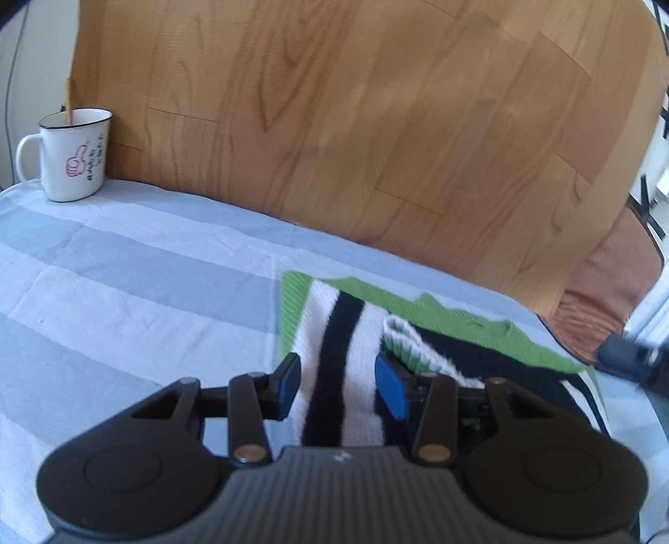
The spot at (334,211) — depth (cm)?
34.0 centimetres
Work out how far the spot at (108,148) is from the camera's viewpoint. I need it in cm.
25.7 centimetres
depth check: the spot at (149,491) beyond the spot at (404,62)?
nope
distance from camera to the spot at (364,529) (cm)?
4.0 centimetres
